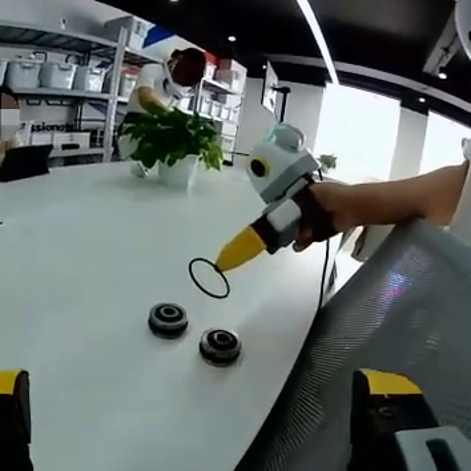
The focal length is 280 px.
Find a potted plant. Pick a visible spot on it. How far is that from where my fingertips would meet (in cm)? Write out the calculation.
Where the fingertips would meet: pixel (209, 378), depth ≈ 11.6 cm
Potted plant: pixel (172, 139), depth ≈ 90.2 cm
Forward = object depth - fingertip depth = 90.2 - 11.6 = 78.6 cm
Right of the fingertips ≈ -10.2 cm
Down from the fingertips ≈ -42.2 cm
Total distance = √(forward² + right² + down²) = √(78.6² + (-10.2)² + (-42.2)²) = 89.8 cm
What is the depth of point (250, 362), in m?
0.272
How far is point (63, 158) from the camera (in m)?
2.610
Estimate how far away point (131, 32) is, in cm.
225.2
